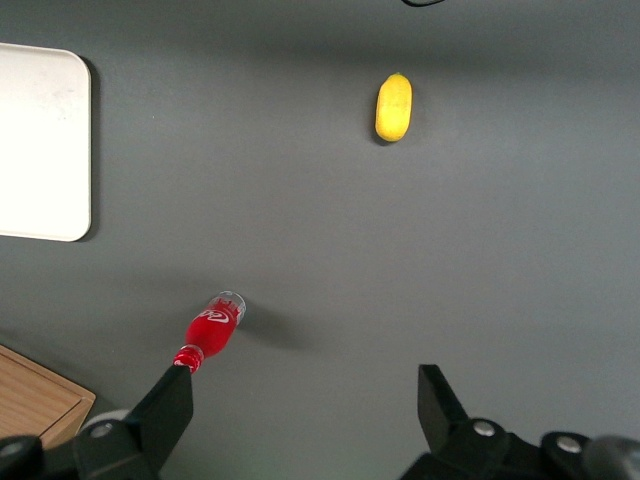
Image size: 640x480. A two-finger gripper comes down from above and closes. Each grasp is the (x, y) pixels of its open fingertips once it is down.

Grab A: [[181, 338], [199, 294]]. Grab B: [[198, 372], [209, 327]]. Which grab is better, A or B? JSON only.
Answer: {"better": "B", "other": "finger_hits_object"}

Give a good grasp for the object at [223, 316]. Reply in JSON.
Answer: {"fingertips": [[176, 344], [212, 360]]}

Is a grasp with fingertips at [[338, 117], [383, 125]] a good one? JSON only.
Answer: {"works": false, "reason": "finger_hits_object"}

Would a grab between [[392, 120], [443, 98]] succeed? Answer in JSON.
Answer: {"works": false, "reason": "finger_hits_object"}

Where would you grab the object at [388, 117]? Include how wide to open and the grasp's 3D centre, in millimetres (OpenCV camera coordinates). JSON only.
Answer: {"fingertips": [[368, 106], [414, 111]], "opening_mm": 65, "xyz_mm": [94, -184, 539]}

